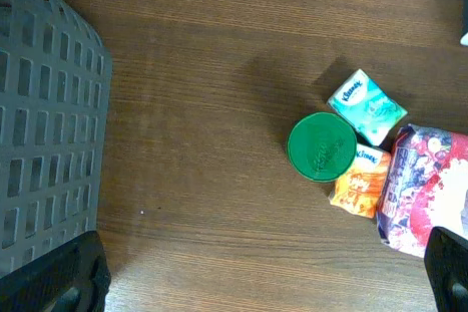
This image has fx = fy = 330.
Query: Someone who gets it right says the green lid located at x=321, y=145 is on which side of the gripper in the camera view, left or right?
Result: right
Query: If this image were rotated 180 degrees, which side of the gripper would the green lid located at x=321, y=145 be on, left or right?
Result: left
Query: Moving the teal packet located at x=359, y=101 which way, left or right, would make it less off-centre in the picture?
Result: left
